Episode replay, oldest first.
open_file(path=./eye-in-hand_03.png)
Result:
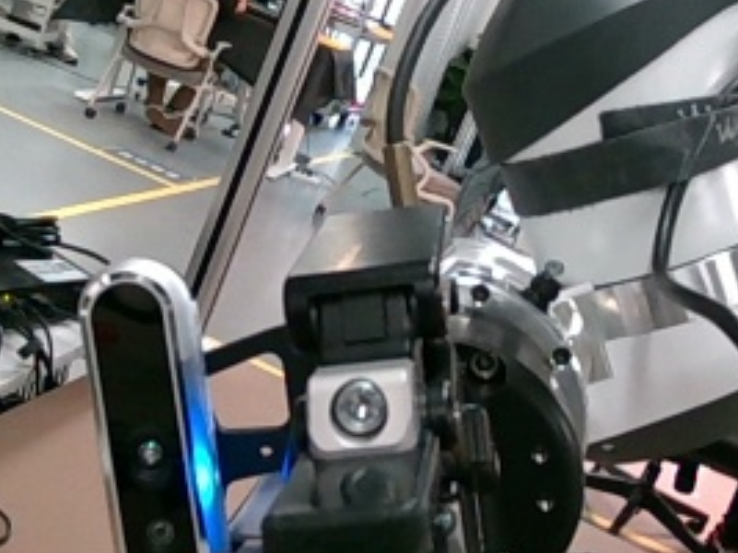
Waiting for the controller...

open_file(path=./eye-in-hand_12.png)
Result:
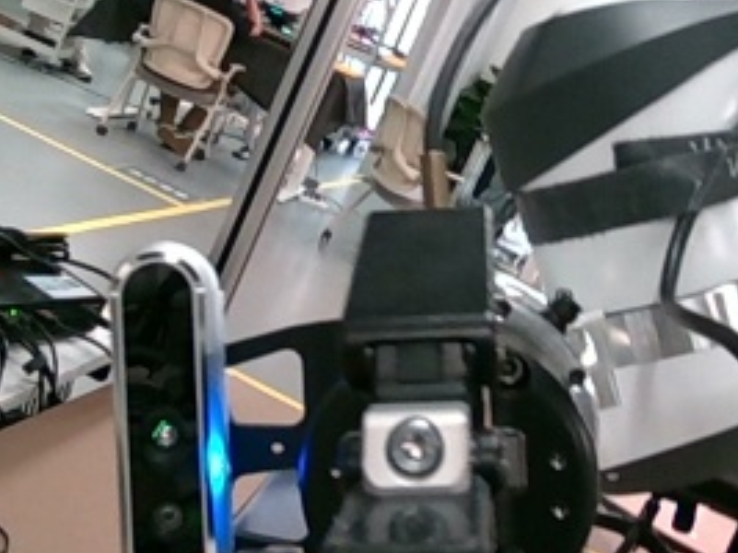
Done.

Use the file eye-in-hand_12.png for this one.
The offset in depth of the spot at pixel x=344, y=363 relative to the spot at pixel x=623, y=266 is -23.6 cm.
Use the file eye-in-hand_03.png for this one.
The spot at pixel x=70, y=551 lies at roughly 84.8 cm from the camera.
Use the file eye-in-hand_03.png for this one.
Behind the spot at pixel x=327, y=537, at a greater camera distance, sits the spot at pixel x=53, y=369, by 100.9 cm.
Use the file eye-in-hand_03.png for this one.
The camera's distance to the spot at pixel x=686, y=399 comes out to 39.0 cm.
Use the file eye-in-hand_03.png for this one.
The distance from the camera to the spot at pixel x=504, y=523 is 25.4 cm.
